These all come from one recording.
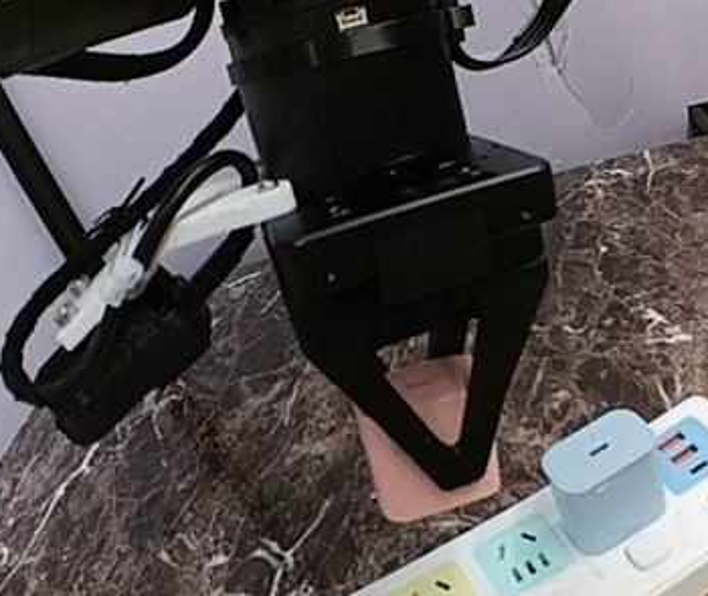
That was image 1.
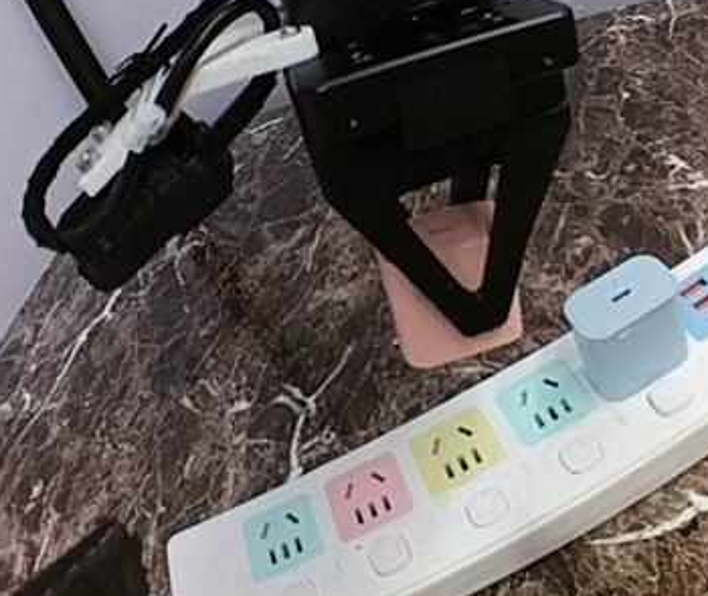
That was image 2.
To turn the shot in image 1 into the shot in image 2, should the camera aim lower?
Yes
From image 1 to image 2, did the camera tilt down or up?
Down
